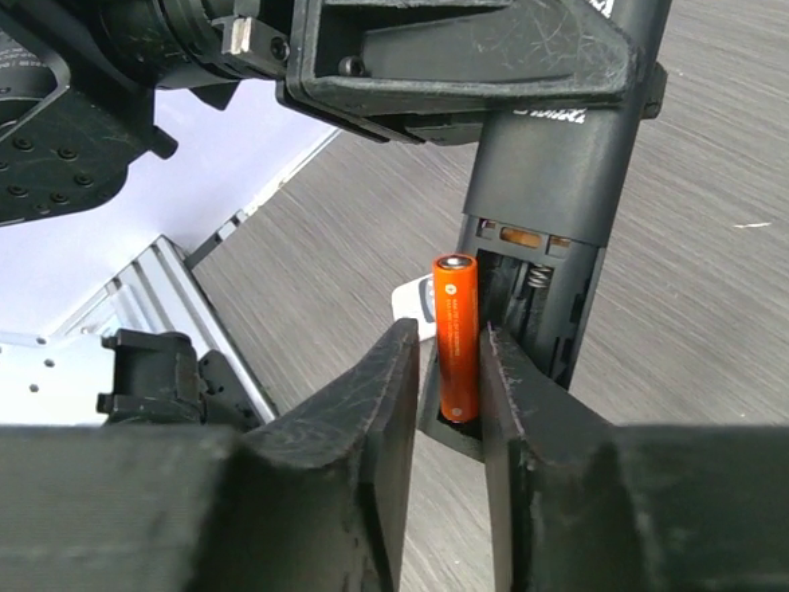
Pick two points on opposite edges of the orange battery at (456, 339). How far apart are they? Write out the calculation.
Actual span ~ 4.3 cm
Edge pixels: (454, 254), (459, 422)
Span in pixels = sqrt((459 - 454)**2 + (422 - 254)**2) = 168 px
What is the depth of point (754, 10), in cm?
54.0
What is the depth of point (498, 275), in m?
0.15
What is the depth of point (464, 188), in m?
0.56
